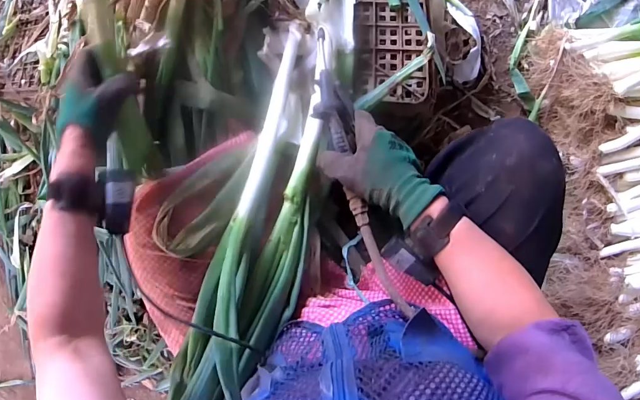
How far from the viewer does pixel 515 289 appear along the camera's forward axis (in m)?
0.345

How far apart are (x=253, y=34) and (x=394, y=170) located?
358 mm

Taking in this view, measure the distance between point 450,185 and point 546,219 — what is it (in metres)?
0.131

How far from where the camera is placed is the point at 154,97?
55.9cm

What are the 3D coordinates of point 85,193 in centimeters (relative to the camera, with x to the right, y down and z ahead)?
(-23.5, -0.4, 33.6)

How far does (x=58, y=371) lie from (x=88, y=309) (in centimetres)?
8.7

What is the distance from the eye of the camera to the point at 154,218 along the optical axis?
0.424 metres

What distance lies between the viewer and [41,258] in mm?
290

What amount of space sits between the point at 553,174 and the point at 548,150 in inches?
1.09

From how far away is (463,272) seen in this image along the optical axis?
1.229 ft

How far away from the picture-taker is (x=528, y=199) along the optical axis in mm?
381

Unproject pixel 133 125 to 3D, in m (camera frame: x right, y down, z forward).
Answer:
(-0.227, -0.091, 0.424)

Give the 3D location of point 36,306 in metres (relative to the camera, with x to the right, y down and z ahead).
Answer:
(-0.258, 0.105, 0.275)

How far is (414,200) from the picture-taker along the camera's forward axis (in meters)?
0.402

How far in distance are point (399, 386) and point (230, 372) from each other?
7.06 inches

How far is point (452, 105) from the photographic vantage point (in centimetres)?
83.1

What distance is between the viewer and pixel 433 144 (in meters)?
0.803
